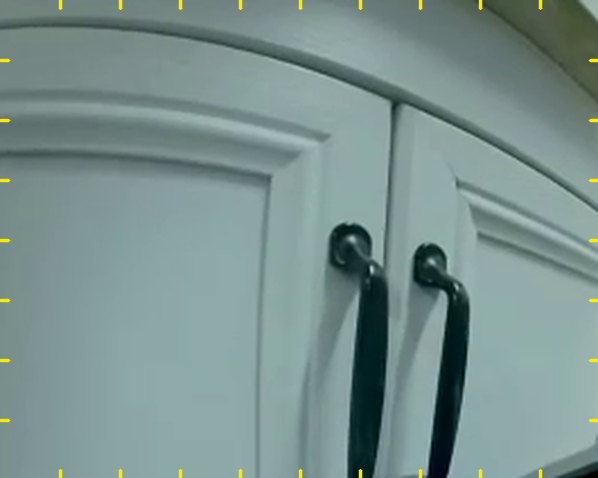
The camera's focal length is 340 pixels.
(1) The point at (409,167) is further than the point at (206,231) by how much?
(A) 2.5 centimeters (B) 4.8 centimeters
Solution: A
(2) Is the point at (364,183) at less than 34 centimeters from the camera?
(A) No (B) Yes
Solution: B
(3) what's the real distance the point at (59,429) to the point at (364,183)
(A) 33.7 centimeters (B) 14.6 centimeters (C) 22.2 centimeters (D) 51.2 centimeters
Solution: B
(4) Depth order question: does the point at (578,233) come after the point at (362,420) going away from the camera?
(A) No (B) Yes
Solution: B
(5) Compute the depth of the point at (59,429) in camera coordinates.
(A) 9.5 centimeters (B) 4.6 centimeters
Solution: A
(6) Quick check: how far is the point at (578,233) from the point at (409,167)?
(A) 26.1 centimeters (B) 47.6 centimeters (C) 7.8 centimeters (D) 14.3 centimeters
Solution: D
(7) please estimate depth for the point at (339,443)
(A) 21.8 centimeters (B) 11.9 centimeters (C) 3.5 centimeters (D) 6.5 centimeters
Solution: B
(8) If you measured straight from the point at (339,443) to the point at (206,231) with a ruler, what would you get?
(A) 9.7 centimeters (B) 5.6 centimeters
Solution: A
